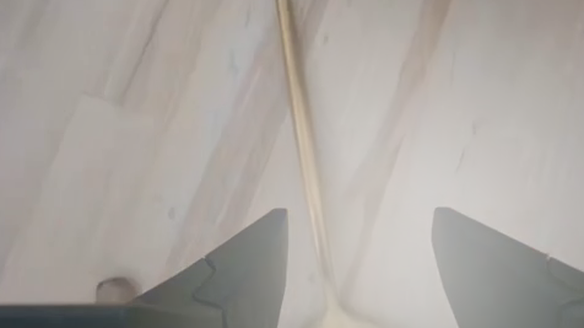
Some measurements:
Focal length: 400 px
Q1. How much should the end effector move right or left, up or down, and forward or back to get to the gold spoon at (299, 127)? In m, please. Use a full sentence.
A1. The gripper-frame move from the fingertips to the gold spoon at (299, 127) is 0.020 metres to the left, 0.010 metres up and 0.056 metres forward.

